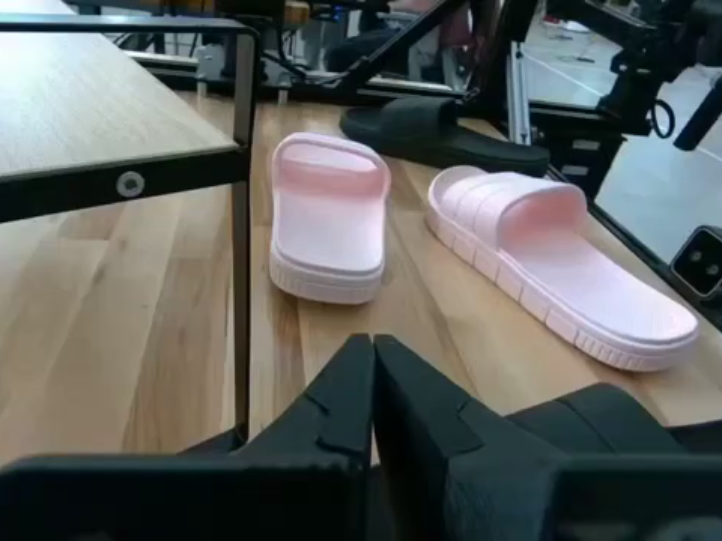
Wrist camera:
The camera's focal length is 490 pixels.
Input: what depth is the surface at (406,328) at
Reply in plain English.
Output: About 32.7 cm.
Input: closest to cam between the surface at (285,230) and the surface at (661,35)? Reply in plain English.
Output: The nearer one is the surface at (285,230).
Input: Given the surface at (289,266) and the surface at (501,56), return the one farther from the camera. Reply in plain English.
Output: The surface at (501,56).
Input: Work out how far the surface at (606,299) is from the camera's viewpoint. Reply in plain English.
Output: Its depth is about 34.8 cm.
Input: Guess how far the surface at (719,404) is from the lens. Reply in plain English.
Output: Approximately 31.7 cm.
